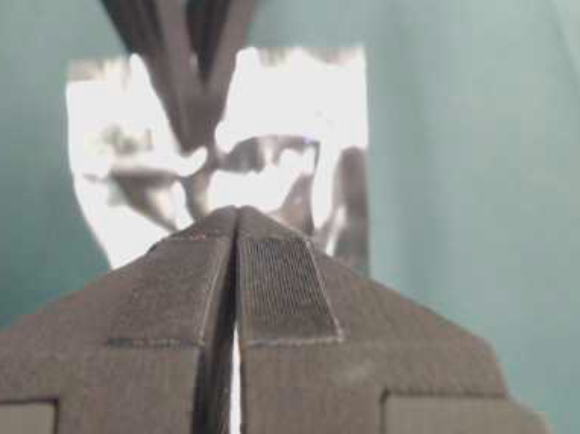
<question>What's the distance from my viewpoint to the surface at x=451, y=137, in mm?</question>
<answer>433 mm.</answer>
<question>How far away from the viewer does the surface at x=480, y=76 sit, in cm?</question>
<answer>44.8 cm.</answer>
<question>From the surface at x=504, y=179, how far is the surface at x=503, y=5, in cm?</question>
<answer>10.2 cm.</answer>
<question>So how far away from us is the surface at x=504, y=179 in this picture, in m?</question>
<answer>0.421 m.</answer>
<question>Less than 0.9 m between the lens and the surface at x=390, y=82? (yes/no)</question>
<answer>Yes.</answer>
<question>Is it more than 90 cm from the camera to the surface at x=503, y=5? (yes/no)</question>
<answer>No.</answer>
